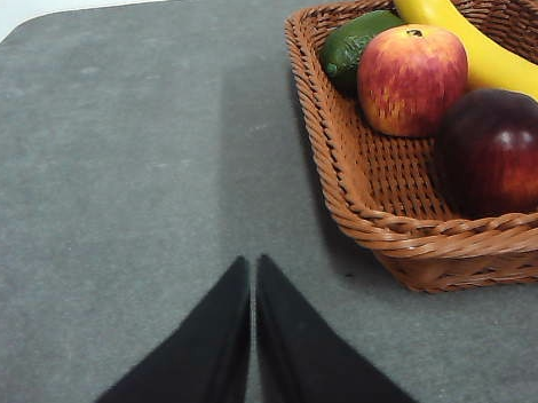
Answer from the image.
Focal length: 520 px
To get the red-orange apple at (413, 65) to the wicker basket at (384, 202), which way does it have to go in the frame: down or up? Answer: down
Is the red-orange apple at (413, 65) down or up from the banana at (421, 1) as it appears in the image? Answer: down
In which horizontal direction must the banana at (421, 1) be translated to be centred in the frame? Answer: left
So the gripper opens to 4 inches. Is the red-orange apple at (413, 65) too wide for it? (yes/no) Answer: No.
